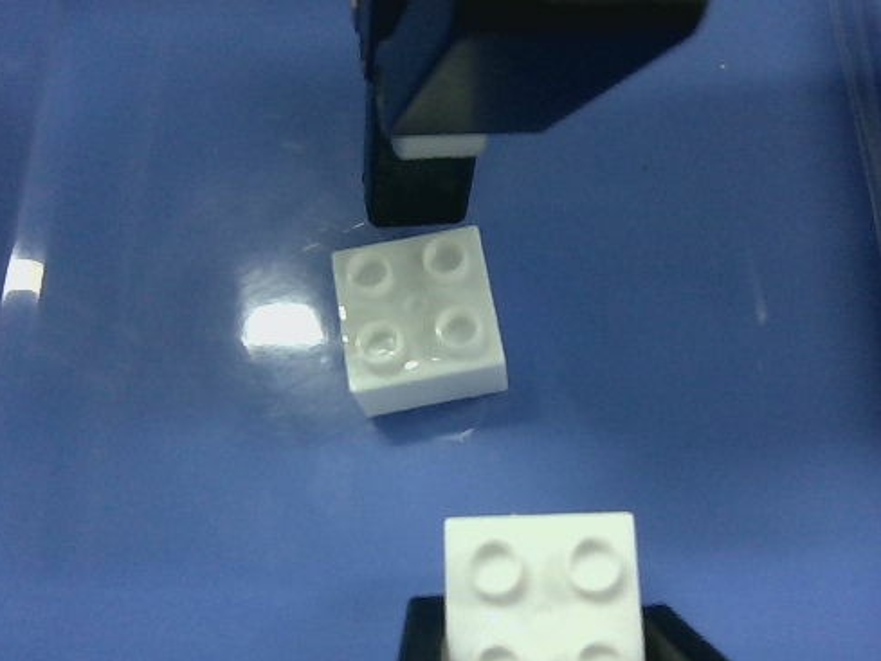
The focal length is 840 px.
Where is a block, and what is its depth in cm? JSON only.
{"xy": [544, 616], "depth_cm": 13.4}
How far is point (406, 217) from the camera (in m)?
0.188
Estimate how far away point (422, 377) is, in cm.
16.5
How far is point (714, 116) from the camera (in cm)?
20.4
